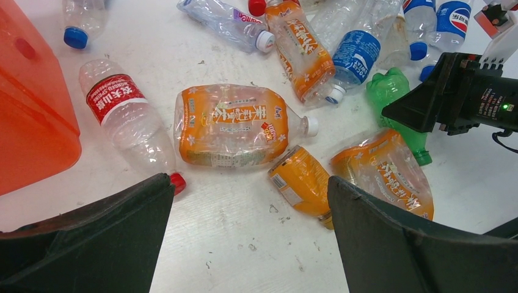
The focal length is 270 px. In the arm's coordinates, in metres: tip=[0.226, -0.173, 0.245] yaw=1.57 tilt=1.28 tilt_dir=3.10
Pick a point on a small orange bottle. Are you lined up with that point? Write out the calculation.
Small orange bottle: at (306, 59)
Where the gripper would land if lowered straight down: (232, 225)
Gap right in the picture: about 0.098 m
Gap up in the picture: about 0.239 m
Picture right, in the arm's axes = (cos(yaw), sin(yaw)) = (cos(1.57), sin(1.57)) = (0.001, 1.000)
Picture up, in the arm's axes = (-sin(yaw), cos(yaw)) = (-1.000, 0.001)
Move = gap right * picture right + gap up * picture up = 0.098 * (0.001, 1.000) + 0.239 * (-1.000, 0.001) = (-0.239, 0.098) m
New position = tip + move = (0.226, -0.173) + (-0.239, 0.098) = (-0.013, -0.075) m
Length of the move = sqrt((-0.239)^2 + 0.098^2) = 0.258 m
Lined up (within 0.02 m)? 0.258 >= 0.02, so no
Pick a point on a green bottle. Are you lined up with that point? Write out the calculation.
Green bottle: at (387, 86)
Where the gripper would land if lowered straight down: (232, 225)
Gap right in the picture: about 0.229 m
Gap up in the picture: about 0.208 m
Picture right, in the arm's axes = (cos(yaw), sin(yaw)) = (cos(1.57), sin(1.57)) = (0.001, 1.000)
Picture up, in the arm's axes = (-sin(yaw), cos(yaw)) = (-1.000, 0.001)
Move = gap right * picture right + gap up * picture up = 0.229 * (0.001, 1.000) + 0.208 * (-1.000, 0.001) = (-0.208, 0.229) m
New position = tip + move = (0.226, -0.173) + (-0.208, 0.229) = (0.018, 0.056) m
Length of the move = sqrt((-0.208)^2 + 0.229^2) = 0.309 m
Lined up (within 0.02 m)? 0.309 >= 0.02, so no
